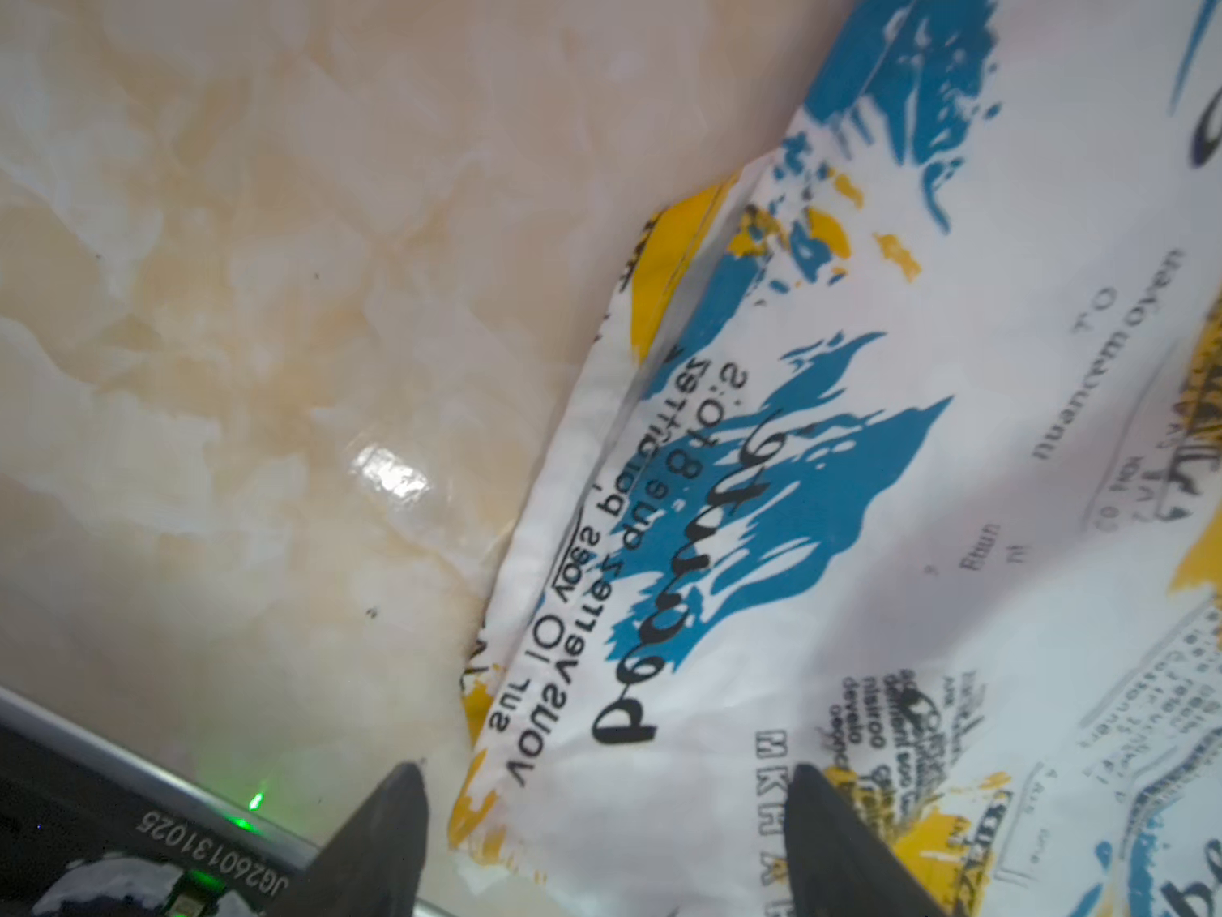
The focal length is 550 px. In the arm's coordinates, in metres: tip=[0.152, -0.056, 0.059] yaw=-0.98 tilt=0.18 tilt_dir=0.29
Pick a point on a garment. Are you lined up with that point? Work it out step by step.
Garment: at (958, 524)
Spot straight below the gripper: (587, 626)
Gap right in the image: about 0.098 m
Gap up in the image: about 0.026 m
Image right, in the arm's axes = (cos(yaw), sin(yaw)) = (cos(-0.98), sin(-0.98)) = (0.557, -0.830)
Image up, in the arm's axes = (-sin(yaw), cos(yaw)) = (0.830, 0.557)
Move = gap right * image right + gap up * image up = 0.098 * (0.557, -0.830) + 0.026 * (0.830, 0.557) = (0.076, -0.067) m
Target = tip + move = (0.152, -0.056) + (0.076, -0.067) = (0.228, -0.123) m
Distance to move = sqrt(0.076^2 + (-0.067)^2) = 0.101 m
Lined up (within 0.02 m)? 0.101 >= 0.02, so no
